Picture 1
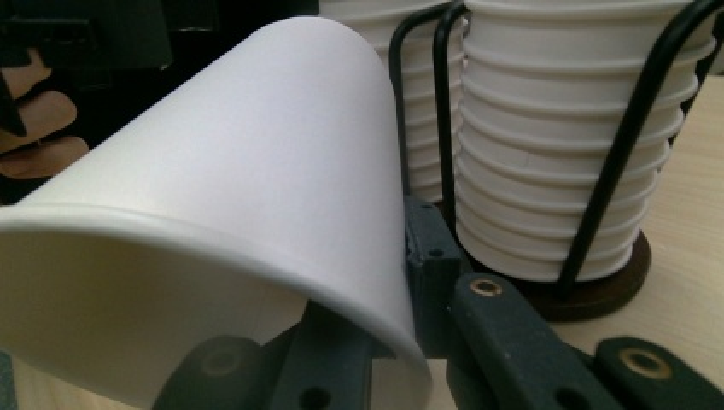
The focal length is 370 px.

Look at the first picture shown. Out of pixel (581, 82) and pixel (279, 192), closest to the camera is pixel (279, 192).
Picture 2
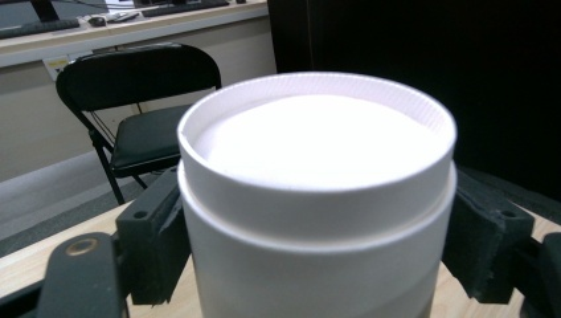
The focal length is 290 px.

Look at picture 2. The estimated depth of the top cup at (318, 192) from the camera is 1.8 in.
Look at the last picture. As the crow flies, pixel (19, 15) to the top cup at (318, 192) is 75.1 in.
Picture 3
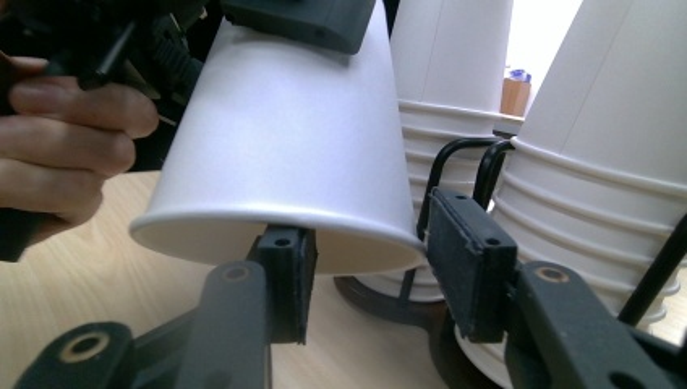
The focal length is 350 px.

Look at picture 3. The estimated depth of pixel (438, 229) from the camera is 3.8 in.
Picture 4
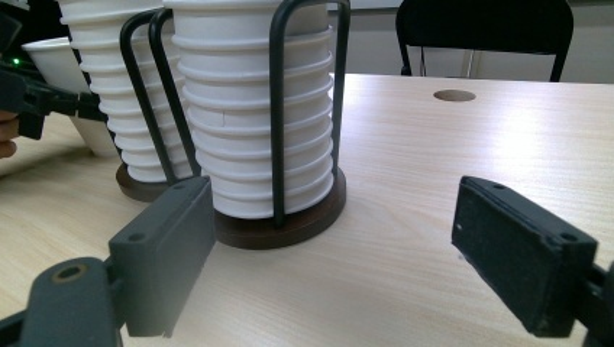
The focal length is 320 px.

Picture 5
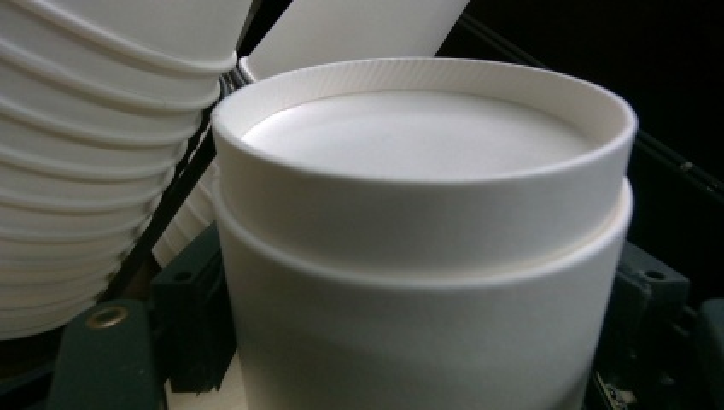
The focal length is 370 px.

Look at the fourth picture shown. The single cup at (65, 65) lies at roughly 10.3 in from the camera.
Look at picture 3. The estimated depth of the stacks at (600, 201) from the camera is 5.7 in.
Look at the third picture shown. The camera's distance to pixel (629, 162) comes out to 5.4 in.
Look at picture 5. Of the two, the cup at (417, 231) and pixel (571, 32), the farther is pixel (571, 32).
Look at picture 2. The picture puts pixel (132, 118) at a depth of 46.4 in.
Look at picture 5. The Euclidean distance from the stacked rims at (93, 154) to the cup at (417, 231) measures 4.6 in.
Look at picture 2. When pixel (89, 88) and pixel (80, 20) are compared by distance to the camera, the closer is pixel (89, 88).
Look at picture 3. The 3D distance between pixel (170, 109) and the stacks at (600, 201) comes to 7.6 in.
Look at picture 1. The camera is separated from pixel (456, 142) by 7.6 in.
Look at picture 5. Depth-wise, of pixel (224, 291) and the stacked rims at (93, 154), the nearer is pixel (224, 291).
